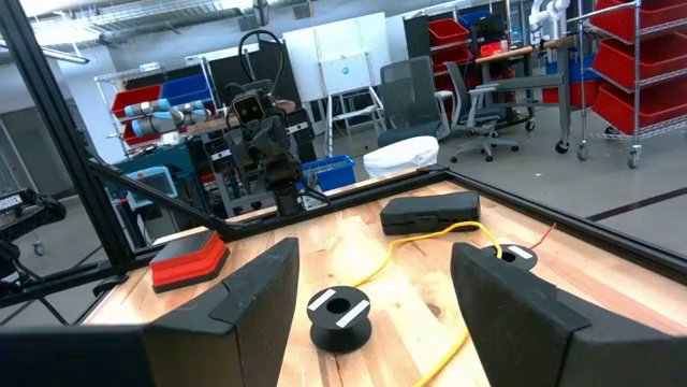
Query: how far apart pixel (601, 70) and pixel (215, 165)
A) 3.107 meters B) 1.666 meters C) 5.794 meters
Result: A
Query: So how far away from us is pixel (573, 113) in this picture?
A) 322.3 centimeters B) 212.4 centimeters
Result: A
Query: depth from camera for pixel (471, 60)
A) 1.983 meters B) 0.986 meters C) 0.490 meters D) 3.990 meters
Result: D
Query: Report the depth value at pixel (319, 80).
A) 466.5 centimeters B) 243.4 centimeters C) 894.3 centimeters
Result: A
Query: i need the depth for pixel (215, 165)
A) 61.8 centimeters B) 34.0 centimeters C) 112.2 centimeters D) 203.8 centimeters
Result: A
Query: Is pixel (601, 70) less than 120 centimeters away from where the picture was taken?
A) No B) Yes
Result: A
